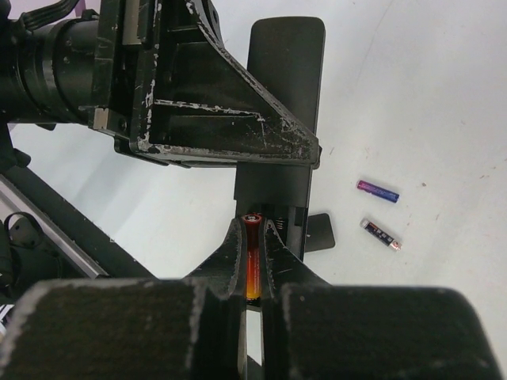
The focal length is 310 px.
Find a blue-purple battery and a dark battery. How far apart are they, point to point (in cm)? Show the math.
Blue-purple battery: at (378, 191), depth ≈ 32.7 cm
Dark battery: at (380, 234), depth ≈ 31.2 cm
Difference in the image plane ≈ 4.4 cm
Depth difference = 32.7 − 31.2 = 1.5 cm
Total distance = √(difference in the image plane² + depth difference²) = √(4.4² + 1.5²) = 4.6 cm
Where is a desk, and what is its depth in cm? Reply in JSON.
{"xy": [428, 95], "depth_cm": 35.9}
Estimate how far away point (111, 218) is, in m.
0.402
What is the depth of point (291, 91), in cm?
15.1
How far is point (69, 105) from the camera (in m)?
0.167
